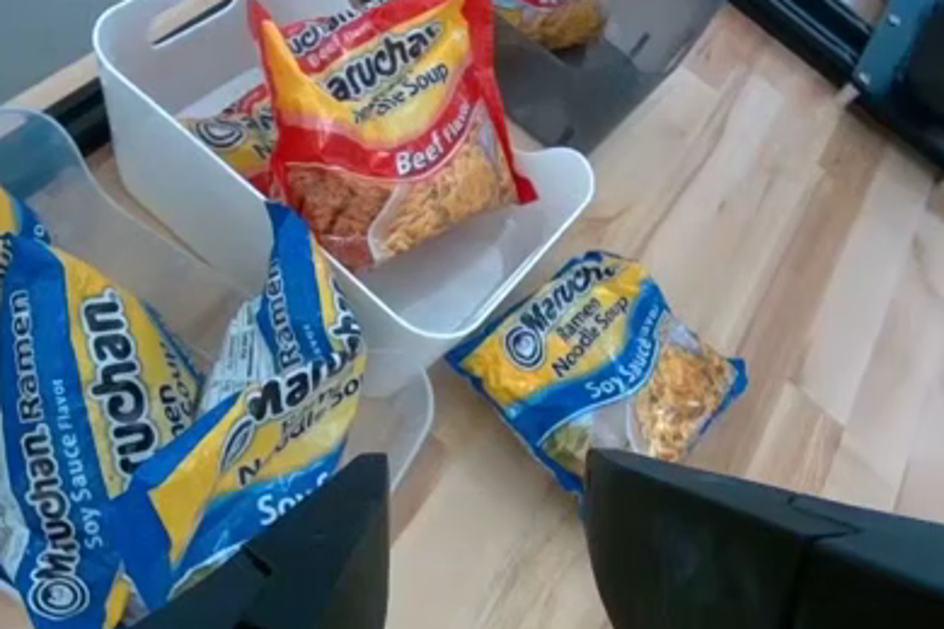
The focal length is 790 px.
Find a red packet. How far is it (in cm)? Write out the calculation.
Position in the image: (386, 117)
Opposite edges: (358, 10), (414, 248)
Apparent size = sqrt((414 - 358)^2 + (248 - 10)^2) = 244 px
True size: about 10.4 cm
Depth = focal length * true size / apparent size = 790 * 10.4 / 244 = 33.7 cm
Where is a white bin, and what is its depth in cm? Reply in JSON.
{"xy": [177, 44], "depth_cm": 35.4}
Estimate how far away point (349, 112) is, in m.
0.311
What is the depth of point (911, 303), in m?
0.538
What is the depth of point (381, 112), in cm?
32.3
